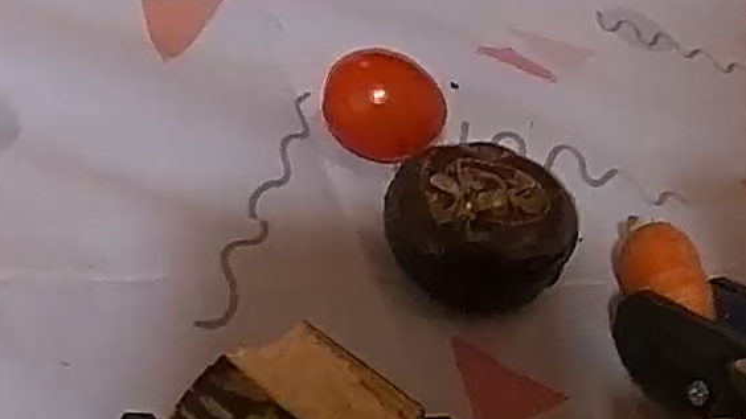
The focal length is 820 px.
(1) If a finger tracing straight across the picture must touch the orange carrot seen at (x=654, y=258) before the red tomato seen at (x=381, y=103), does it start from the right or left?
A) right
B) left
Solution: A)
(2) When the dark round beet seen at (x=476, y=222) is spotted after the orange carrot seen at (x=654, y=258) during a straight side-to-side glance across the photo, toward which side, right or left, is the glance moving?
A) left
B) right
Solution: A)
